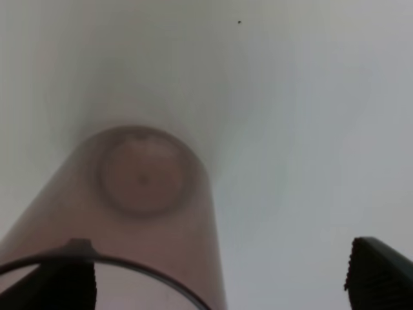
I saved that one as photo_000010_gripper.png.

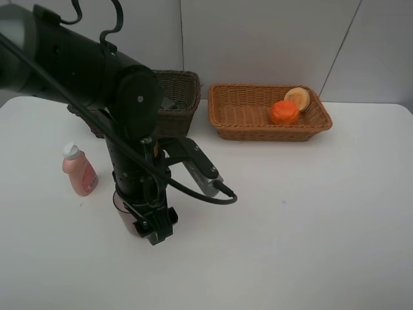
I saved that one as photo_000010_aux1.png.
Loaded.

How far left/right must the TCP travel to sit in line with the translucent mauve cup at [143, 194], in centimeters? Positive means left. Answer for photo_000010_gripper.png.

3.5

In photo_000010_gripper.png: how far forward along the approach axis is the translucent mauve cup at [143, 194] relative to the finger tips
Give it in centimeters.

6.4

